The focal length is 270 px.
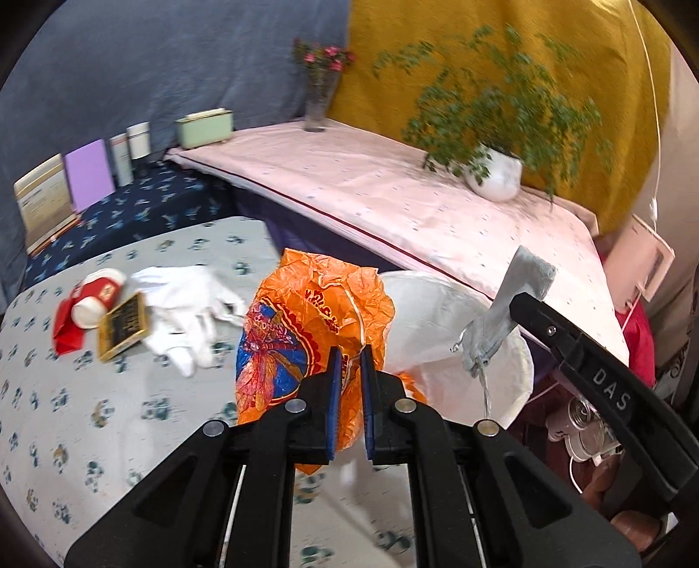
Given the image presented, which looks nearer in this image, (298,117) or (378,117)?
(378,117)

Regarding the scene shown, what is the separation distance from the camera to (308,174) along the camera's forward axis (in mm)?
569

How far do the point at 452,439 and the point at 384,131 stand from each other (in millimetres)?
1169

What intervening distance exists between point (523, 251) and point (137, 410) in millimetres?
362

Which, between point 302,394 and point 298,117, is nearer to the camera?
point 302,394

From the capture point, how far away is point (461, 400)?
1.245 ft

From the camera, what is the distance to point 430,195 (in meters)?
0.570

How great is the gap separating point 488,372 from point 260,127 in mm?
1132

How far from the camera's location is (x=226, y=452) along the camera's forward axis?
5.9cm

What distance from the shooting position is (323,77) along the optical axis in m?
0.836

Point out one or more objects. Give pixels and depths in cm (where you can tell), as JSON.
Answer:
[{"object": "small dark-and-gold box", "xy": [122, 323], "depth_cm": 22.3}, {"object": "red-and-white cup", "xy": [91, 301]}, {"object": "white-lined trash bin", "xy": [437, 315], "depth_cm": 40.8}, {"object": "white glove", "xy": [183, 306], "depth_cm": 24.7}, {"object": "crumpled orange snack bag", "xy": [305, 331], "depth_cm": 13.1}, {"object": "panda-print table", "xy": [109, 393]}]

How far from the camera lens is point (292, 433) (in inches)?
2.65

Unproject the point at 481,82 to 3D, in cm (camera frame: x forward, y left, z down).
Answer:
(51.6, -35.8, -55.0)

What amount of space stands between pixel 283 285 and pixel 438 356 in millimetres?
367

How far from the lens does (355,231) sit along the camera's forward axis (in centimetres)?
43.1

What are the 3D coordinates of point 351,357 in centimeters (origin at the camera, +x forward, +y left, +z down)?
(12.4, 0.0, 3.5)

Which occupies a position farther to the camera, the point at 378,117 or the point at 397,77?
the point at 378,117

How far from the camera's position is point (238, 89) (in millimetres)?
794
